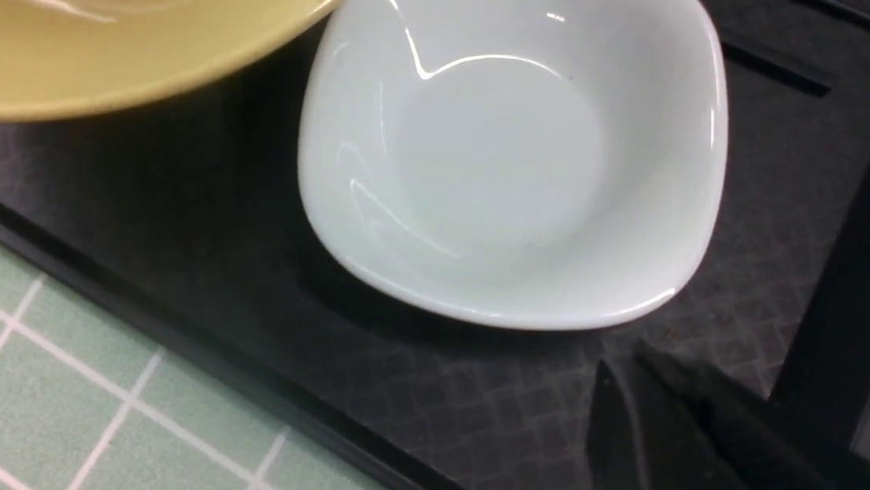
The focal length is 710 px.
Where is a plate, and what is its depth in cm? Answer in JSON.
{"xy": [513, 128], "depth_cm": 24.1}
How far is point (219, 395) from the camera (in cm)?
22.5
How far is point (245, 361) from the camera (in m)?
0.227
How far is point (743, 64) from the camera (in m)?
0.252
